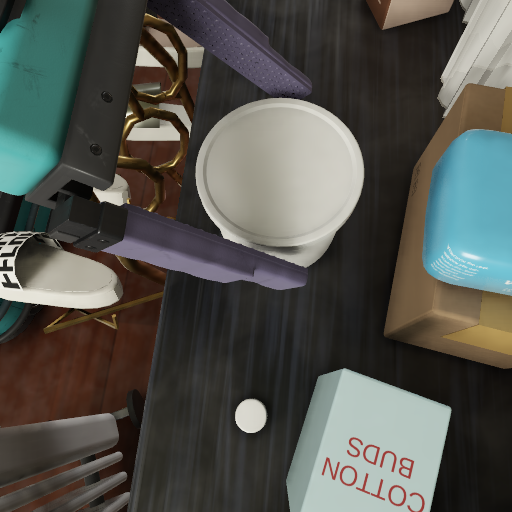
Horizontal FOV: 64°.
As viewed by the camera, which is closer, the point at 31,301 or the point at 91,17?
the point at 91,17

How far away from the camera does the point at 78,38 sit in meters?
0.160

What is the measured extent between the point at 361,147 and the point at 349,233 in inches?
3.24

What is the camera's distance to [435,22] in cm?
40.2

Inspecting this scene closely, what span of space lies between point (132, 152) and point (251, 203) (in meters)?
1.087

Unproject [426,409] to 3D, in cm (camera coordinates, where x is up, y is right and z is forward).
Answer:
(-7.0, 7.8, 18.8)

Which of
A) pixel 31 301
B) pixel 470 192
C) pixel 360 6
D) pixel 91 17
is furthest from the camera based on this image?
pixel 31 301

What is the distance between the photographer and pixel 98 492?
2.456ft

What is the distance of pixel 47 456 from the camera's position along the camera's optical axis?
2.081 ft

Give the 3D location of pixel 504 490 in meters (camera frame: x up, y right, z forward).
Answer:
(-0.158, 0.167, 0.277)

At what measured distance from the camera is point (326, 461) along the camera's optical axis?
0.184 metres

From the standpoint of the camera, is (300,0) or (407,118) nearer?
(407,118)

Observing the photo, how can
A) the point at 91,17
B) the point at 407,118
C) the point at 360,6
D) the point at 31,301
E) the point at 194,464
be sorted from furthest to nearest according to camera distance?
the point at 31,301 > the point at 360,6 > the point at 407,118 > the point at 194,464 > the point at 91,17

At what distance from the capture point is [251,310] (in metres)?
0.322

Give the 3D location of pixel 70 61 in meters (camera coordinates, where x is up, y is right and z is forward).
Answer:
(0.073, -0.070, 0.155)

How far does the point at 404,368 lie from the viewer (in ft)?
0.997

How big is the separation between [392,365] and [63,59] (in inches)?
10.90

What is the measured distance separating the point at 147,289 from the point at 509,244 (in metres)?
1.017

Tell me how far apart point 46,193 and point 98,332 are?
38.99 inches

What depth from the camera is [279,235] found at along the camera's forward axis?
0.826 feet

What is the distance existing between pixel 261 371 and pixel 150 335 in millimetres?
820

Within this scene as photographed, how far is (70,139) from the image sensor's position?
0.150 metres
